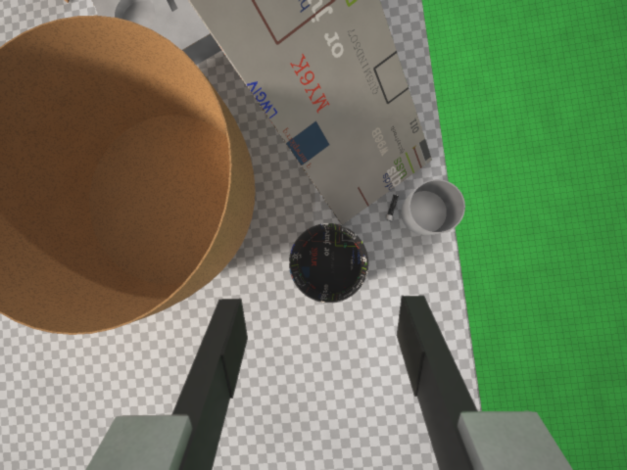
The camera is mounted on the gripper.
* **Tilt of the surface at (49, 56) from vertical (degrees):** 2 degrees
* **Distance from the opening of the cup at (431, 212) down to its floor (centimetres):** 4.4cm
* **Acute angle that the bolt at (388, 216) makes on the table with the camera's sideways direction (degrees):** 73 degrees
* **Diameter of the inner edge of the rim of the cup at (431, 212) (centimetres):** 4.3cm
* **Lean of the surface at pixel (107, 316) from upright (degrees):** 5 degrees
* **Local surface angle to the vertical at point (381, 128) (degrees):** 44 degrees
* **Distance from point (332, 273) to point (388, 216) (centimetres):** 7.6cm
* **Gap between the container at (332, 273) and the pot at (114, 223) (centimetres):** 4.1cm
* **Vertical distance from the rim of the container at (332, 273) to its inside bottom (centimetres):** 3.9cm
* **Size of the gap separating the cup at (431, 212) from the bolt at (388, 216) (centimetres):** 0.5cm
